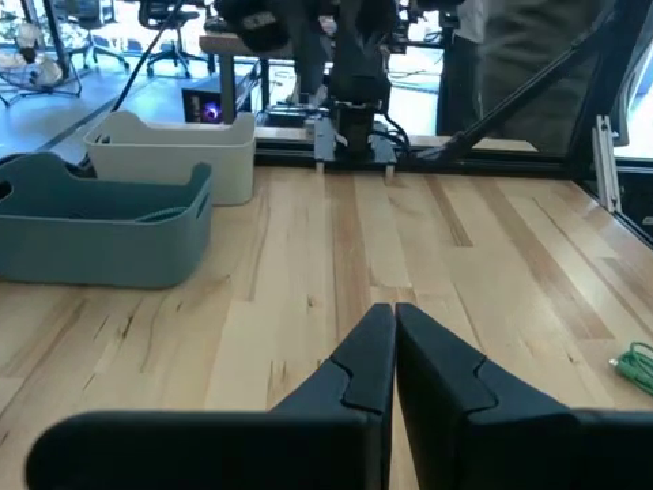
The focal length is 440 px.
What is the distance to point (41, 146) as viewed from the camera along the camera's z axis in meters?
2.825

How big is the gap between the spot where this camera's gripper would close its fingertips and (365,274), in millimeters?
357

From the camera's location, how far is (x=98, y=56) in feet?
13.868

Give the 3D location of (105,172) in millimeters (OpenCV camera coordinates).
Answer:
(-252, -83, 520)

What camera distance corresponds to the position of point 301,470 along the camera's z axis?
3.6 cm

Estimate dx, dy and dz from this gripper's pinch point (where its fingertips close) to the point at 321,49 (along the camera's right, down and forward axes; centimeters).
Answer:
(-2.1, -17.2, 23.6)

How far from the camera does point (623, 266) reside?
495 mm

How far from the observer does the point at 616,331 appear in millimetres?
398

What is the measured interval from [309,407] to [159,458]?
0.085 feet

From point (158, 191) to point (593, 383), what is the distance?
471mm

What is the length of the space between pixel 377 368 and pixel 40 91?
4.512m

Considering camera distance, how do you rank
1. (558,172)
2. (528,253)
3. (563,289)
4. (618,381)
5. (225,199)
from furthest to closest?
(558,172), (225,199), (528,253), (563,289), (618,381)

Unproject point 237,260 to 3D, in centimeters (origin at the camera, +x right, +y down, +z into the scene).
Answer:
(-9.4, 1.7, 47.8)

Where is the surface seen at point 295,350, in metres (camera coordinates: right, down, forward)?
(-0.025, 0.088, 0.370)

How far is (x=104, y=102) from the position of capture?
3635mm

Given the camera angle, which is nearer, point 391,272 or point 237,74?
point 391,272

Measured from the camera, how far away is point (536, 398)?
59mm

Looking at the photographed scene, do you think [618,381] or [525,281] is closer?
[618,381]

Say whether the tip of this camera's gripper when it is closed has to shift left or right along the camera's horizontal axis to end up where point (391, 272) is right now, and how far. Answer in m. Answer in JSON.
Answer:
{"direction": "right", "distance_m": 0.052}

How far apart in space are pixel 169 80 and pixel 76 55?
2.720 feet

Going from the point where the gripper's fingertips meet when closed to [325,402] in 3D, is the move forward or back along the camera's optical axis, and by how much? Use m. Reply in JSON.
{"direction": "back", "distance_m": 0.048}

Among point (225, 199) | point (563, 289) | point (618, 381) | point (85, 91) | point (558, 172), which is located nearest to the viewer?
point (618, 381)

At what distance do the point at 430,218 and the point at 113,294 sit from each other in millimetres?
377

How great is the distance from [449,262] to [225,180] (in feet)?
0.939

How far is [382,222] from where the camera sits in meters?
0.562

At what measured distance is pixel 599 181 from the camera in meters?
0.642

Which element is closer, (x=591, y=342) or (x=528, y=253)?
(x=591, y=342)
